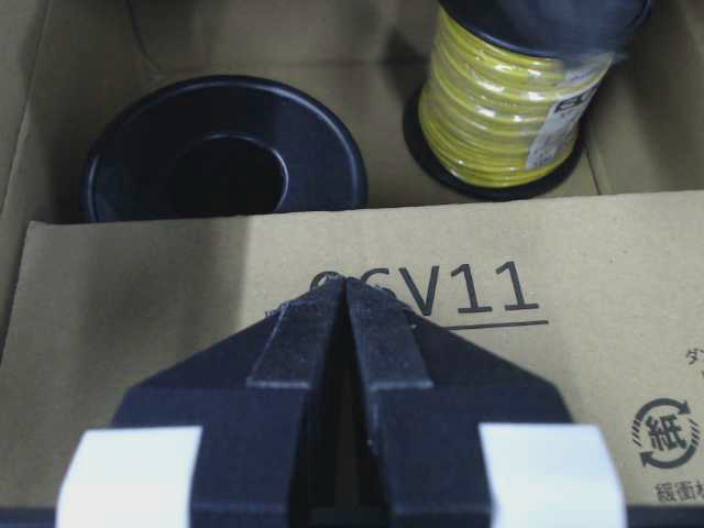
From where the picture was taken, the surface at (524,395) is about 3.4 inches away.
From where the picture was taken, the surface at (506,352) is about 6.1 inches away.
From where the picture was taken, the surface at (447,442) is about 3.1 inches away.
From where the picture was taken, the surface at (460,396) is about 3.3 inches away.
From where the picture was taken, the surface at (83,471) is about 2.8 inches away.
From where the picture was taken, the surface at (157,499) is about 2.7 inches away.
